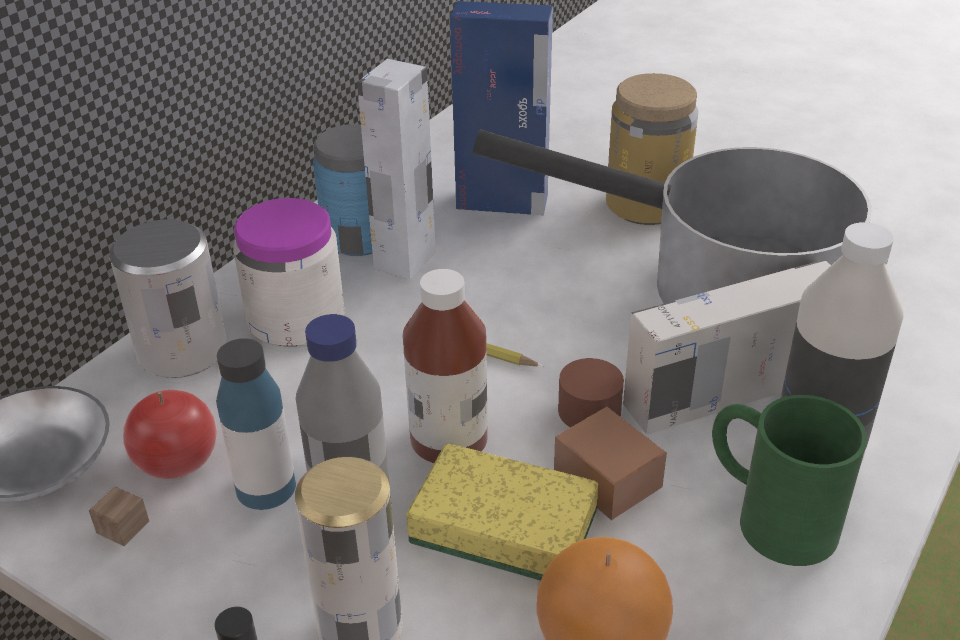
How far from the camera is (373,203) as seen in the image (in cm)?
96.4

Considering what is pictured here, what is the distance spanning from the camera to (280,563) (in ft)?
2.44

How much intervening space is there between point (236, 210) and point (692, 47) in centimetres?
60.5

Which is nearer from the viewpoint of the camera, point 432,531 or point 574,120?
point 432,531

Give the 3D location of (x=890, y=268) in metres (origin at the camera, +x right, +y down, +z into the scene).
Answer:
(0.373, -0.047, 1.001)

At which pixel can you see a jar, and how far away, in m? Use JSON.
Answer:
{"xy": [287, 268], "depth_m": 0.871}

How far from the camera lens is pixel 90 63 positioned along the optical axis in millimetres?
954

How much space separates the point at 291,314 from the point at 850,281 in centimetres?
43.4

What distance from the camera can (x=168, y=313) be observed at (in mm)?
851

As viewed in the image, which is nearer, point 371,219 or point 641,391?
point 641,391

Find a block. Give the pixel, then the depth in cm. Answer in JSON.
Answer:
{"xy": [119, 516], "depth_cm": 74.5}

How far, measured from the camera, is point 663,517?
2.530 ft

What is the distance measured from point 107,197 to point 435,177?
323 millimetres

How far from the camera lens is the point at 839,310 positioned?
2.359 ft

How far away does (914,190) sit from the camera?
1.10 meters

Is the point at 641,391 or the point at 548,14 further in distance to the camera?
the point at 548,14

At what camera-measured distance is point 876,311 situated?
71.5 centimetres

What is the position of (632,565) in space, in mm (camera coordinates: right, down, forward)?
(89, 144, 646)

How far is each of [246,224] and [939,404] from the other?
565 millimetres
